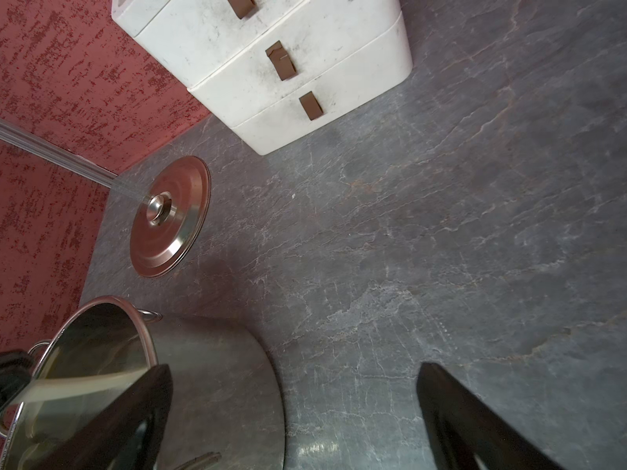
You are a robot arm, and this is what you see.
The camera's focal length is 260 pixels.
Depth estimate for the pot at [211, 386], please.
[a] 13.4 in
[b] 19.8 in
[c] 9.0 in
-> [c] 9.0 in
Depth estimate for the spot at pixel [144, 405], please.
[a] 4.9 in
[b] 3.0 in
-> [b] 3.0 in
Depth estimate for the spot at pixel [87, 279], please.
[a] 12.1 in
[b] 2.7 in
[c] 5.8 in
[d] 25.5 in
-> [d] 25.5 in
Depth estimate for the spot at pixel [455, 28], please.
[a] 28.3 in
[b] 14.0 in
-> [b] 14.0 in
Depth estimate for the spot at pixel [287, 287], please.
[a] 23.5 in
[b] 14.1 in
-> [b] 14.1 in
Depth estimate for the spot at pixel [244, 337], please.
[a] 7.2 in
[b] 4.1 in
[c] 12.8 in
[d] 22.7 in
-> [c] 12.8 in
